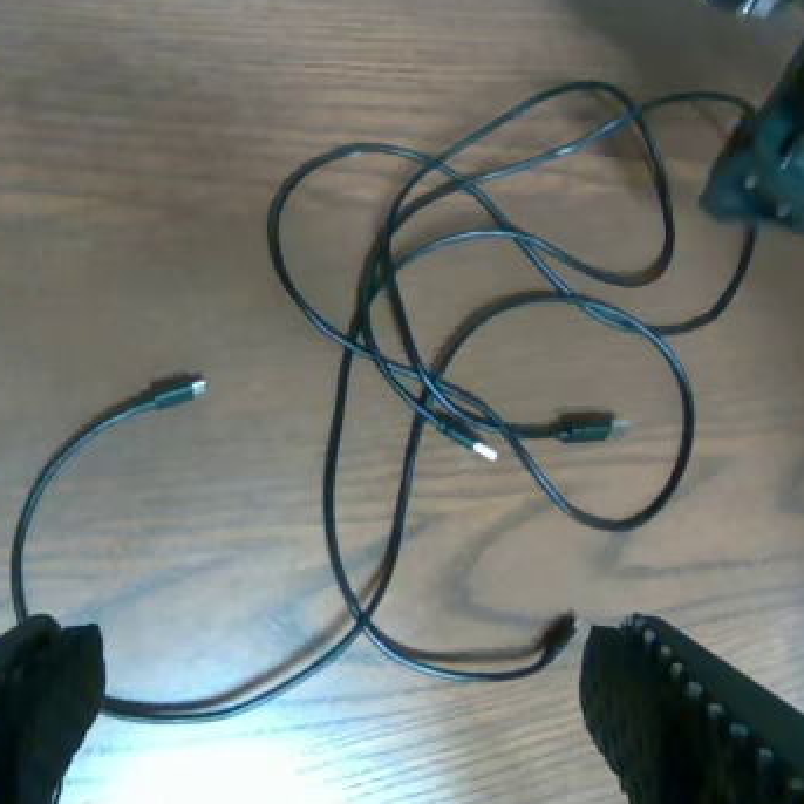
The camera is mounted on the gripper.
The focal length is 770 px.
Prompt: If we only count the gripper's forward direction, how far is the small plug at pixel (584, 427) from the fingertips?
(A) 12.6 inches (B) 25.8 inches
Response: A

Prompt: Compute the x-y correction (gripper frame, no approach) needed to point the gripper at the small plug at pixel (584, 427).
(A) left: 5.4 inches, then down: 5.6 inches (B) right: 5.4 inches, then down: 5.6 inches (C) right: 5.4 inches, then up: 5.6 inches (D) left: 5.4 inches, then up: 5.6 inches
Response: B

